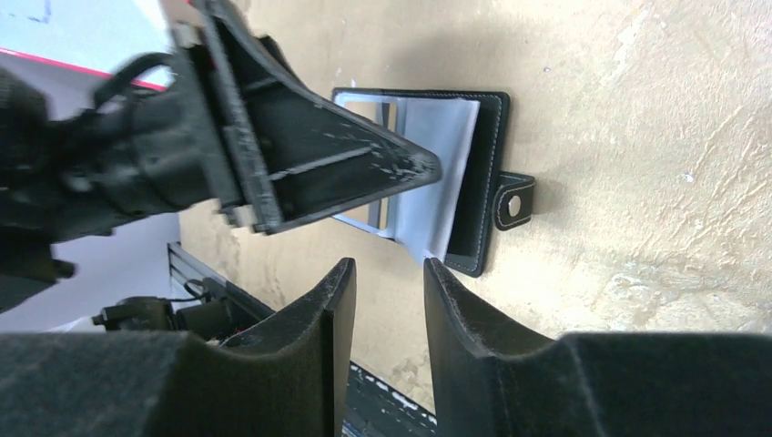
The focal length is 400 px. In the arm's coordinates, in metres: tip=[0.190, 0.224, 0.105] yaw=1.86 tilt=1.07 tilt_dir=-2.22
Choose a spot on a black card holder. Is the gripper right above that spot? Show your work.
Black card holder: at (515, 184)
Where the gripper would land: (520, 240)
Error right in the image ≈ 0.009 m
Error up in the image ≈ 0.031 m
Image right, in the arm's axes = (cos(yaw), sin(yaw)) = (cos(1.86), sin(1.86)) = (-0.285, 0.958)
Image up, in the arm's axes = (-sin(yaw), cos(yaw)) = (-0.958, -0.285)
Move = error right × image right + error up × image up = 0.009 × (-0.285, 0.958) + 0.031 × (-0.958, -0.285) = (-0.032, 0.000) m
New position = tip + move = (0.190, 0.224) + (-0.032, 0.000) = (0.158, 0.224) m
Distance to move = √((-0.032)² + 0.000²) = 0.032 m
Lined up (within 0.02 m)? 0.032 ≥ 0.02, so no
